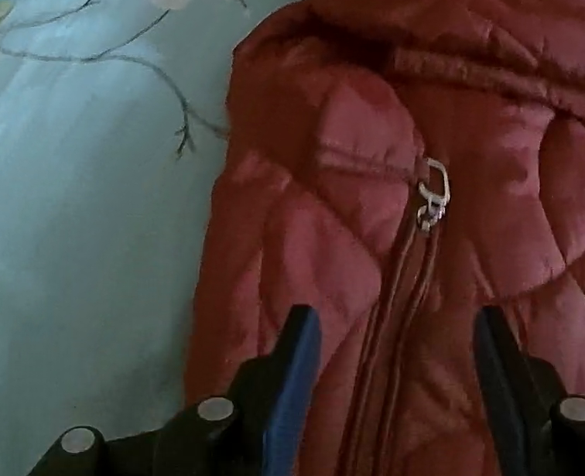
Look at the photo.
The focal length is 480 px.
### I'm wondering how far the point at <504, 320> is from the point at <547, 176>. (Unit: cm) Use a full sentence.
The straight-line distance between the point at <547, 176> and the point at <504, 320> is 14.9 centimeters.

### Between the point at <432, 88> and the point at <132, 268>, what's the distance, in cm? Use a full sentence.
A string stretched from the point at <432, 88> to the point at <132, 268> would measure 16.6 centimeters.

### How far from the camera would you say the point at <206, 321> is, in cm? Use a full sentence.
From where the picture was taken, the point at <206, 321> is about 15.7 centimeters away.

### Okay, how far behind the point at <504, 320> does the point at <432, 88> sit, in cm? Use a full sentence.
Subtracting the depth of the point at <504, 320> from that of the point at <432, 88> gives 12.4 centimeters.

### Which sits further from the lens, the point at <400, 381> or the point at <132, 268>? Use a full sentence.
Comparing how far the point at <132, 268> and the point at <400, 381> are from the camera, the farther is the point at <132, 268>.

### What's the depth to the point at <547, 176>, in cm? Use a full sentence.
The point at <547, 176> sits 21.5 centimeters from the camera.

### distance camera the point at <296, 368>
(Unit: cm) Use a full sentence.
The point at <296, 368> lies at roughly 9.5 centimeters from the camera.

